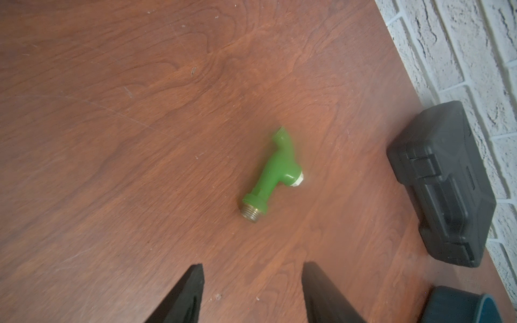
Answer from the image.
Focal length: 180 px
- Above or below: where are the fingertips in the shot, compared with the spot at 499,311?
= above
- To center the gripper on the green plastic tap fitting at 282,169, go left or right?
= right
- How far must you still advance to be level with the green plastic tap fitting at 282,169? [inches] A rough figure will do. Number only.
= 4
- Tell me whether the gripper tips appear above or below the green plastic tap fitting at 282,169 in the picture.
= below
